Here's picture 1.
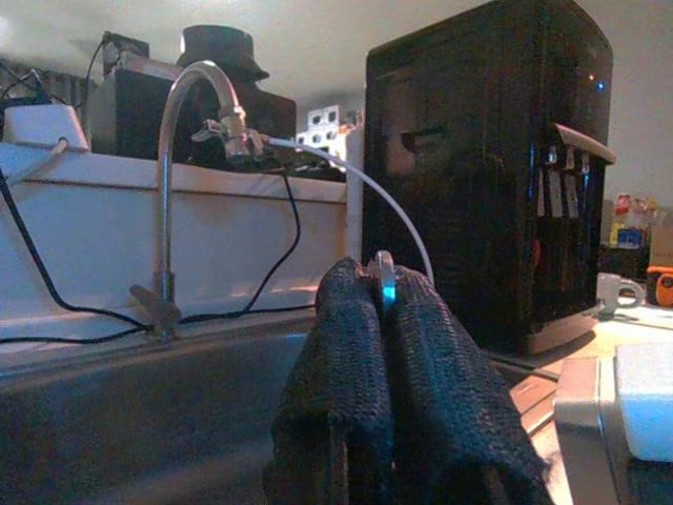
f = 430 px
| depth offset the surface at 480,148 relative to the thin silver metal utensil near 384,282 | 46.1 centimetres |
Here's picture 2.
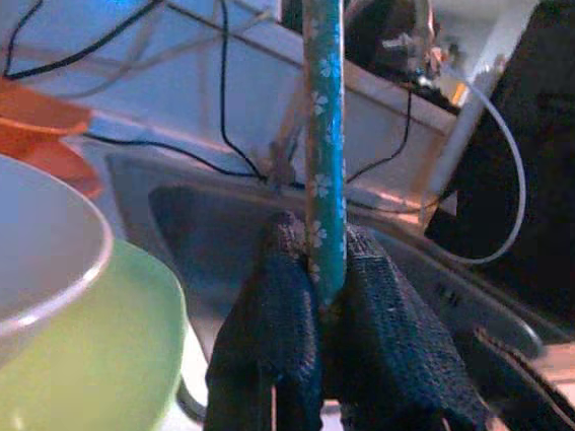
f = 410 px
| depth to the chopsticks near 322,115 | 7.2 centimetres |
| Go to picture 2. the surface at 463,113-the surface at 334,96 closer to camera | The surface at 334,96 |
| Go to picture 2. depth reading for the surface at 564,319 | 57.1 centimetres |
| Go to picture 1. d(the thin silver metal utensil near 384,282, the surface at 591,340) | 64.0 centimetres |
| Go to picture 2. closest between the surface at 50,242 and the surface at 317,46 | The surface at 317,46 |
